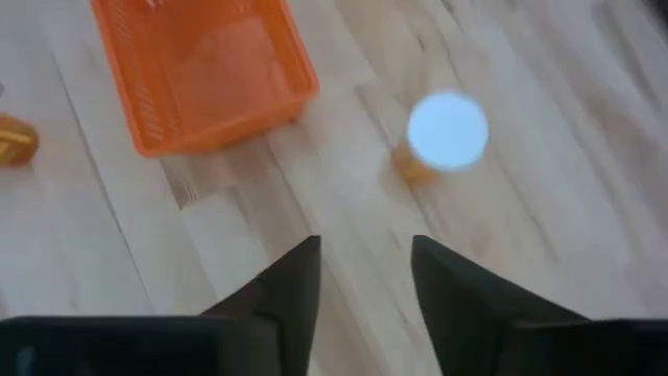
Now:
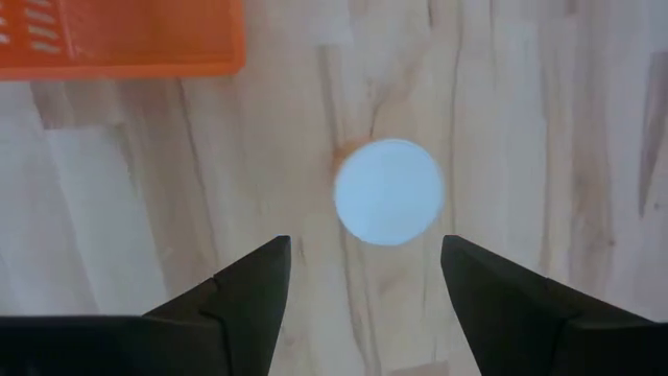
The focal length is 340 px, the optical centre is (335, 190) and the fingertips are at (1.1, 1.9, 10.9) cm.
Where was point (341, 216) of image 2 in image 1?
[423, 154]
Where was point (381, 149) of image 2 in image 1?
[431, 106]
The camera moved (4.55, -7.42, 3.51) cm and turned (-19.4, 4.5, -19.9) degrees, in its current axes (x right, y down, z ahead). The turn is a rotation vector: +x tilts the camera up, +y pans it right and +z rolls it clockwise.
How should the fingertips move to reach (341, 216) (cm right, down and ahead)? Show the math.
In image 1: (423, 154)
Lens distortion: small
With the camera's turn undone = (423, 154) rotated by (19.4, -4.5, 19.9) degrees = (429, 64)
Shift in y = 64 - 216 = -152 px
Pixels from centre = 64 - 190 = -126 px
Depth = (focal length · move down - pixels from centre · move ahead) / shift = (340 · (-7.42) - (-126) · 3.51) / (-152) = (-2522.8 - (-442.26)) / (-152) = -2080.54 / (-152) = 13.7 cm
Right of the camera = (x - centre x) · depth / focal length = (341 - 335) · 13.7 / 340 = 0.2 cm
Down from the camera = (y - centre y) · depth / focal length = (216 - 190) · 13.7 / 340 = 1.0 cm
From the fingertips = (right, down, depth) - fingertips = (0.2, 1.0, 13.7) - (1.1, 1.9, 10.9) = (-0.9, -0.9, 2.8) cm
Between the fingers? no
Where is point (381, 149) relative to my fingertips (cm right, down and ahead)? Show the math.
In image 1: (431, 106)
Lens distortion: small
With the camera's turn undone = (431, 106) rotated by (19.4, -4.5, 19.9) degrees = (460, 14)
Shift in y = 14 - 149 = -135 px
Pixels from centre = 14 - 190 = -176 px
Depth = (focal length · move down - pixels from centre · move ahead) / shift = (340 · (-7.42) - (-176) · 3.51) / (-135) = (-2522.8 - (-617.76)) / (-135) = -1905.04 / (-135) = 14.1 cm
Right of the camera = (x - centre x) · depth / focal length = (381 - 335) · 14.1 / 340 = 1.9 cm
Down from the camera = (y - centre y) · depth / focal length = (149 - 190) · 14.1 / 340 = -1.7 cm
From the fingertips = (right, down, depth) - fingertips = (1.9, -1.7, 14.1) - (1.1, 1.9, 10.9) = (0.8, -3.6, 3.2) cm
Between the fingers? no
